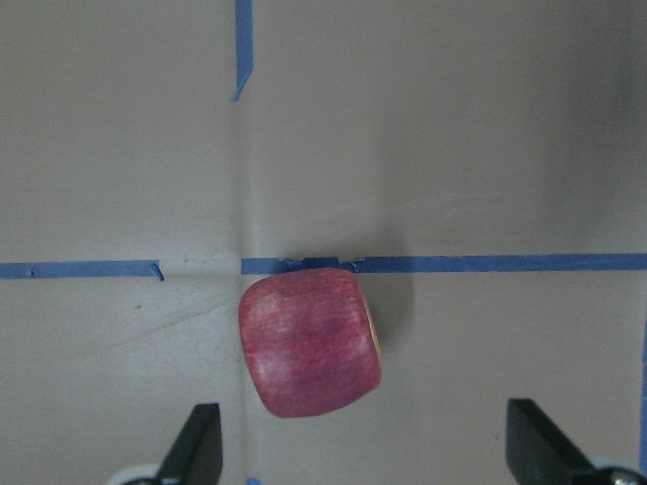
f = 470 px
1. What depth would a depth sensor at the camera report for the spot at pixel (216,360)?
Roughly 11.6 inches
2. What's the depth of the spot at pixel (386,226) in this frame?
Roughly 11.1 inches
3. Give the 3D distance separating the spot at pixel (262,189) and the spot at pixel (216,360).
Roughly 4.4 inches
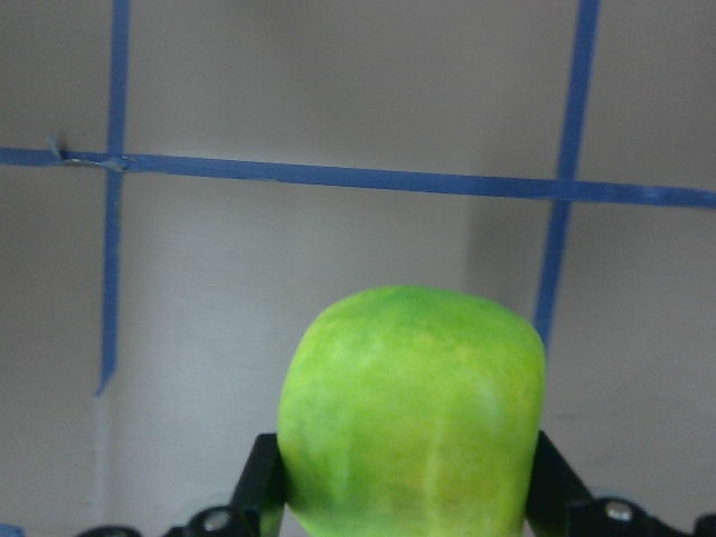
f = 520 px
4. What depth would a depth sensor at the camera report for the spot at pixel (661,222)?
Roughly 10.2 inches
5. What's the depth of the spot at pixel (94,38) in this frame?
Roughly 11.1 inches
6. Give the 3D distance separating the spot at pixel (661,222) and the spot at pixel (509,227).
Roughly 2.9 inches
